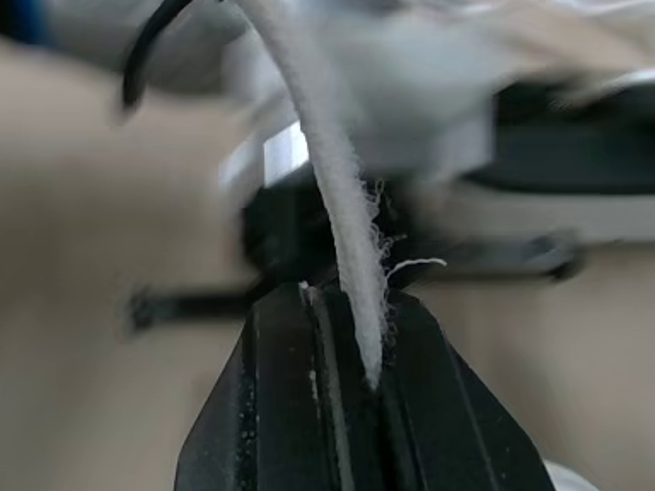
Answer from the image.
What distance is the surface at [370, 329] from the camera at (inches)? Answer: 2.9 in.
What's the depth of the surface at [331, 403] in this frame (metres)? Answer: It's 0.065 m away.
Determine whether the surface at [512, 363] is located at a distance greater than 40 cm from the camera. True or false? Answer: false
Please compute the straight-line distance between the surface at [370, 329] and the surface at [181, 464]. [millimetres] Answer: Just about 24 mm.
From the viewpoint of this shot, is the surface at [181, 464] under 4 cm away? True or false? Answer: false
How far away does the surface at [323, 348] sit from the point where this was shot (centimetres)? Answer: Roughly 7.1 cm.
